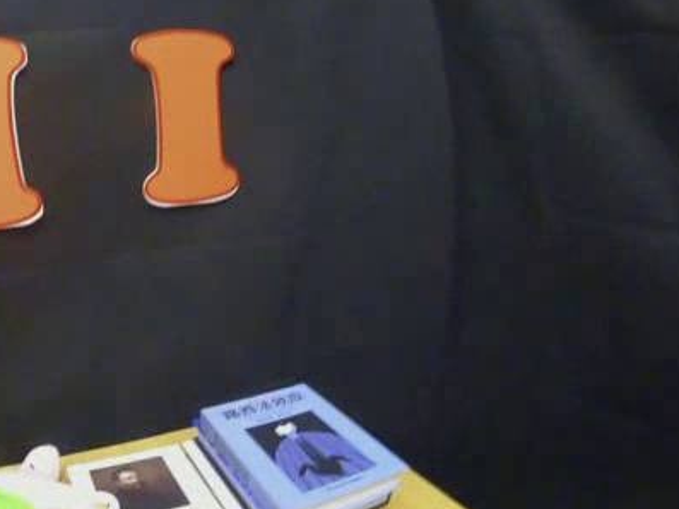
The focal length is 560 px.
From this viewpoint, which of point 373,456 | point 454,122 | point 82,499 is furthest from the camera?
point 454,122

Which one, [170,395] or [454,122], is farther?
[454,122]

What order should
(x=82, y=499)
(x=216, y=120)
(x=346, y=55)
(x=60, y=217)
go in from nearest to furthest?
1. (x=82, y=499)
2. (x=60, y=217)
3. (x=216, y=120)
4. (x=346, y=55)

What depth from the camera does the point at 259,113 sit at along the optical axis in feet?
2.860

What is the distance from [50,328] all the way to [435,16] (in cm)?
100.5

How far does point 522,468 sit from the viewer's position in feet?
3.456

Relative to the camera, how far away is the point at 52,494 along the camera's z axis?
18.55 inches

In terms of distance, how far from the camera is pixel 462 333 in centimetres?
114.0

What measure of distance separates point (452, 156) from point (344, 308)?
41.8 centimetres

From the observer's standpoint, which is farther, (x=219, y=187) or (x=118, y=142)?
(x=219, y=187)

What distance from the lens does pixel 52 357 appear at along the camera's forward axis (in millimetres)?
735

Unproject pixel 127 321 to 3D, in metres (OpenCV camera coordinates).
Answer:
(-0.317, 0.117, 0.795)

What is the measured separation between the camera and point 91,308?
29.90 inches

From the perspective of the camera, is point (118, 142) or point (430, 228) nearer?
point (118, 142)

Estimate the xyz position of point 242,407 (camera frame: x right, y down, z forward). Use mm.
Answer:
(-117, 223, 690)

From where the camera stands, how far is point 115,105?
736 millimetres

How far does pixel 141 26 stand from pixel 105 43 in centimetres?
6.6

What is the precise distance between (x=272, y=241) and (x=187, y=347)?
0.791ft

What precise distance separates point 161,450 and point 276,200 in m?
0.477

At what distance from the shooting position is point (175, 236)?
0.820 meters

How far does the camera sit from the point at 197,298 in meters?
0.857

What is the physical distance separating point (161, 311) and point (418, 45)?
30.19 inches

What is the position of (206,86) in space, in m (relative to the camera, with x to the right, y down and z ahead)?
(-0.184, -0.297, 0.814)
